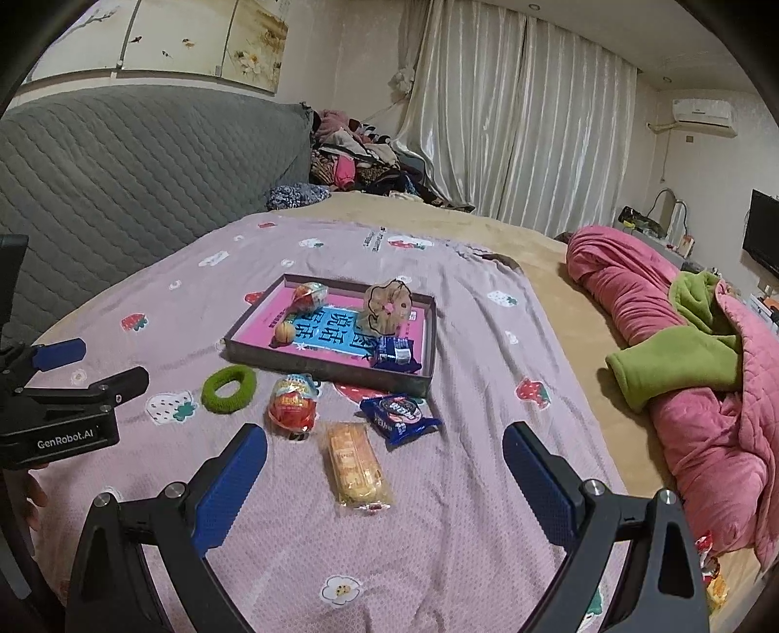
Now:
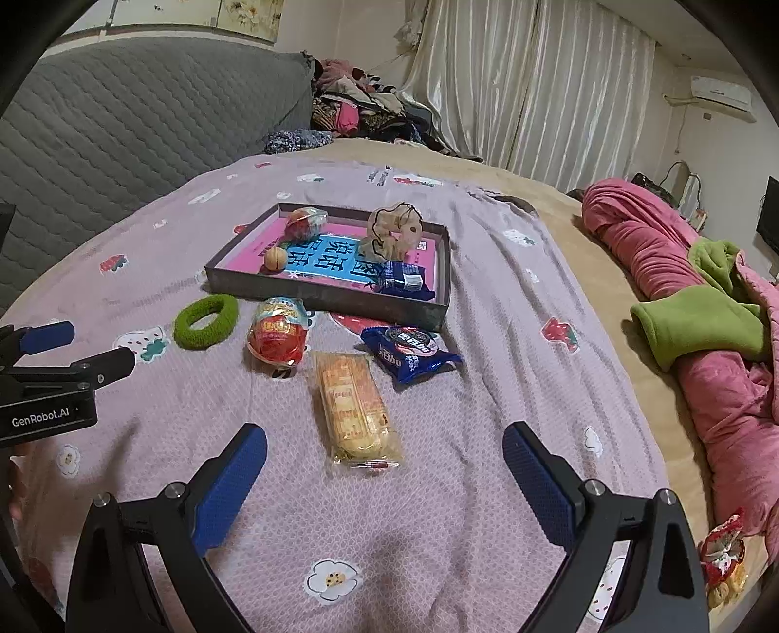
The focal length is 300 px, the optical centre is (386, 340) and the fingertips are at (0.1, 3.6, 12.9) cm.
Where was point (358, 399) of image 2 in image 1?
[358, 459]
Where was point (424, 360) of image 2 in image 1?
[411, 425]
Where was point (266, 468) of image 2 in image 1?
[289, 509]
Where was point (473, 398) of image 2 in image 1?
[451, 454]
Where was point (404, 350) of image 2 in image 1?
[394, 418]
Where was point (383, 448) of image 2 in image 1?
[378, 494]
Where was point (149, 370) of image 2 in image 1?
[183, 429]
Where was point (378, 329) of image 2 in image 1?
[373, 400]
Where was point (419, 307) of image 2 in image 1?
[408, 378]
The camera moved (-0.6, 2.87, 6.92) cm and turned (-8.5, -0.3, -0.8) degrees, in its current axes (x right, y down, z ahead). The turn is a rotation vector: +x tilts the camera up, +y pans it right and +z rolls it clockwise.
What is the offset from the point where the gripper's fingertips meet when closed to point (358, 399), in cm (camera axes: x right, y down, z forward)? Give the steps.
Same point in image 1: (358, 459)
Lens distortion: too large to triangulate
Estimated depth ~ 21.0 cm
Right of the camera = (x - centre x) * depth / focal length = (358 - 386) * 21.0 / 300 = -2.0 cm
Down from the camera = (y - centre y) * depth / focal length = (399 - 340) * 21.0 / 300 = 4.1 cm
Offset = (right, down, depth) - fingertips = (-2.0, 4.1, 21.0) - (0.1, 3.6, 12.9) = (-2.1, 0.5, 8.1) cm
Between the fingers? no
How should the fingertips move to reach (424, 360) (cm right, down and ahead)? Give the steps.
Same point in image 1: (411, 425)
Lens distortion: too large to triangulate
Estimated depth ~ 26.0 cm
Right of the camera = (x - centre x) * depth / focal length = (424 - 386) * 26.0 / 300 = 3.3 cm
Down from the camera = (y - centre y) * depth / focal length = (360 - 340) * 26.0 / 300 = 1.7 cm
Offset = (right, down, depth) - fingertips = (3.3, 1.7, 26.0) - (0.1, 3.6, 12.9) = (3.2, -1.9, 13.1) cm
Between the fingers? no
